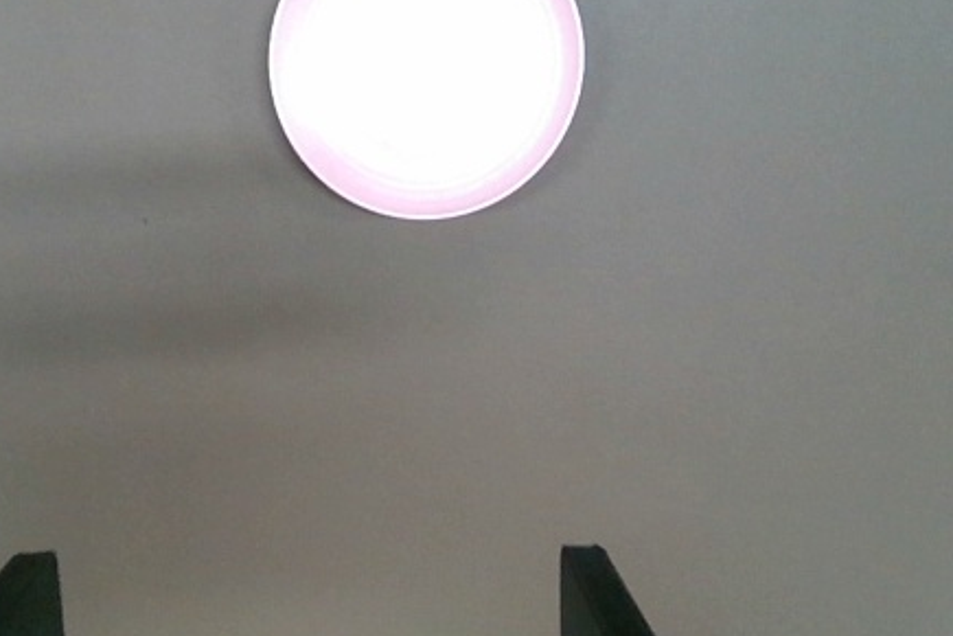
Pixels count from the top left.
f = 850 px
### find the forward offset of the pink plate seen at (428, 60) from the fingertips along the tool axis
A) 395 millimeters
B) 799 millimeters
A

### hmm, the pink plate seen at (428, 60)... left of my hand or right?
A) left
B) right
B

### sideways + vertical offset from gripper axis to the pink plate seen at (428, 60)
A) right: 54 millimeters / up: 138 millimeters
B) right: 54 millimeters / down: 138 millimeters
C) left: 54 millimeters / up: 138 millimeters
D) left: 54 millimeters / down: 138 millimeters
A

